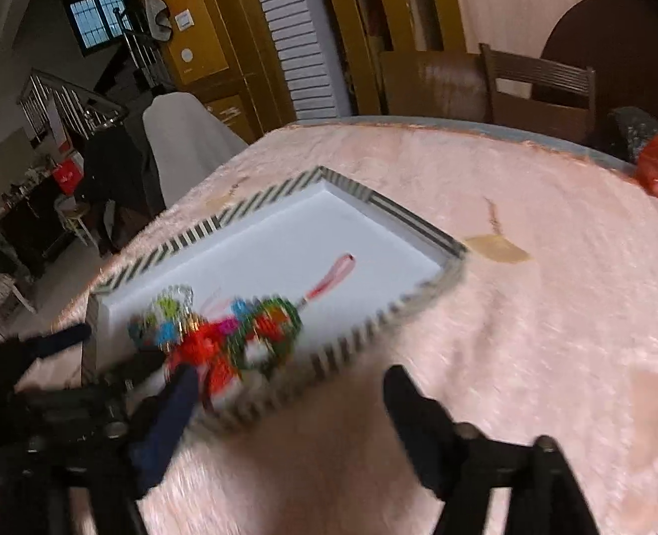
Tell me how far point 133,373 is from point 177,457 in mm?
91

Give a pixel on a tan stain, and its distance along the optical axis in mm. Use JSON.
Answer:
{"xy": [496, 249], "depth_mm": 270}

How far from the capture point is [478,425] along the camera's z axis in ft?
0.522

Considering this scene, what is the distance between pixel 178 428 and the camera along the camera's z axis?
0.257 feet

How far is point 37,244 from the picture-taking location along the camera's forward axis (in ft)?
6.798

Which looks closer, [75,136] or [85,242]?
[75,136]

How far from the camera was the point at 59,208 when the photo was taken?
6.528 ft

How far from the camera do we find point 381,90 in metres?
0.961

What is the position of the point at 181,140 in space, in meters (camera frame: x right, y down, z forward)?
(-0.441, -0.405, 0.810)

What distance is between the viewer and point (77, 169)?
1.847 metres

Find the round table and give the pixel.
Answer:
(551,296)

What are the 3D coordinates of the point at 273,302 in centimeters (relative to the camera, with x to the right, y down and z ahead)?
(-4.5, 2.9, 24.8)

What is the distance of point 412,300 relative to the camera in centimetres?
23.1

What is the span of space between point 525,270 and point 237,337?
26.2 centimetres

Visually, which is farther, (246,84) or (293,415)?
(246,84)

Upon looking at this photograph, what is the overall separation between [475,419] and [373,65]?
3.597 feet

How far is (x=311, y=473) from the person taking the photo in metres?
0.155

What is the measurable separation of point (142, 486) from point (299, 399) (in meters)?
0.151

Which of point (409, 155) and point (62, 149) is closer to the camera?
point (409, 155)
